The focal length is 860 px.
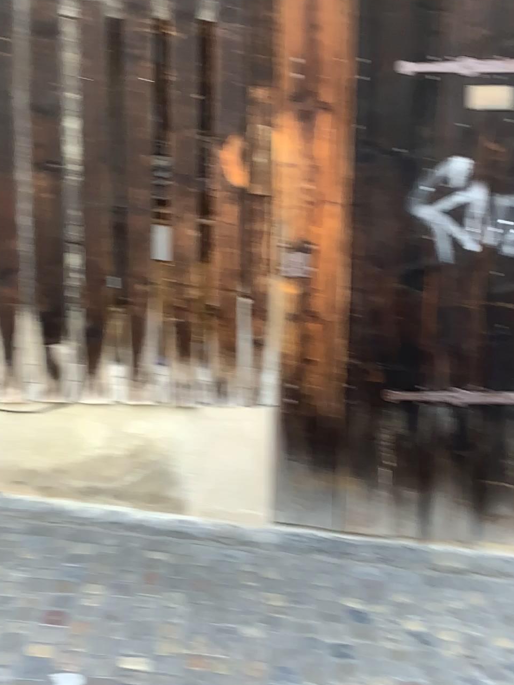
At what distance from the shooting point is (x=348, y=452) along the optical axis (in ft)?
12.5

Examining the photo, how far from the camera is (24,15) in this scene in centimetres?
352

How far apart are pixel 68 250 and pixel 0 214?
330 millimetres

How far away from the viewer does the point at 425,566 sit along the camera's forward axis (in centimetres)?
372

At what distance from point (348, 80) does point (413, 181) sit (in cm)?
50

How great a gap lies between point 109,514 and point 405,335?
150cm

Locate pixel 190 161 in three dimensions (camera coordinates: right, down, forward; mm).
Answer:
(-279, -760, 3591)

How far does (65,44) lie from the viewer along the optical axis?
3.53m

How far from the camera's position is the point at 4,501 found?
384 cm

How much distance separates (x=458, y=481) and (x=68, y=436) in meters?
1.72

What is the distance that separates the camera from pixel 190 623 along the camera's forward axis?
3.08m

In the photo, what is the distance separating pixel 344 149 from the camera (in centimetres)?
354

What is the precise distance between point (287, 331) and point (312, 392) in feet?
0.94

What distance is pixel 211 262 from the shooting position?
12.0 ft

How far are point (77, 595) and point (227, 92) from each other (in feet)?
6.69

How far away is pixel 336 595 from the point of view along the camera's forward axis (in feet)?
11.1

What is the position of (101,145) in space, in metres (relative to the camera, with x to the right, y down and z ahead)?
(-0.65, -0.83, 3.60)

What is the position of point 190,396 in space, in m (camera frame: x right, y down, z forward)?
(-0.29, 0.23, 3.79)
